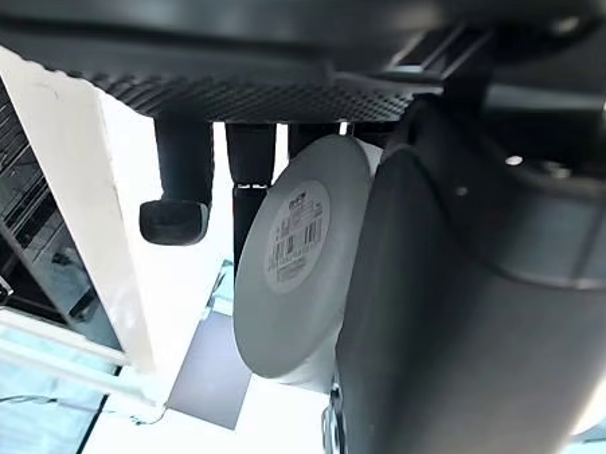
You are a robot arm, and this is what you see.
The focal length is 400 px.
How far are pixel (582, 32) and pixel (192, 231) from each other? I need it in centimetres. Format: JSON
=> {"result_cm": 10.8}
Which is the far one, pixel (332, 278) or pixel (192, 231)? Format: JSON
=> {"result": "pixel (192, 231)"}
Which has the larger distance to the camera, pixel (354, 425) or pixel (155, 222)? Format: JSON
=> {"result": "pixel (155, 222)"}
Distance of pixel (489, 133) from the lens? I need it in centimetres. Format: JSON
=> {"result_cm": 4.8}
Let me know the depth of pixel (355, 273). I need it in centimetres. Format: JSON
=> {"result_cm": 7.2}
What's the z-distance of pixel (582, 32) from the camera? I need it in centimetres. Format: JSON
=> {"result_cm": 4.7}
